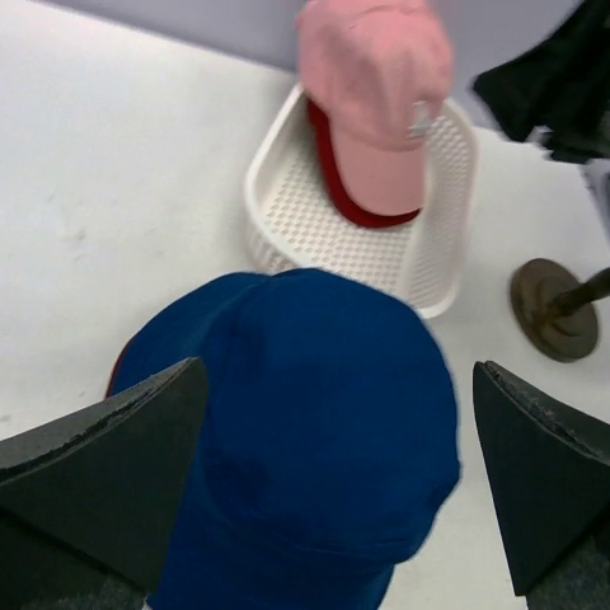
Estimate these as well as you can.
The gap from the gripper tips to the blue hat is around 8.8cm.
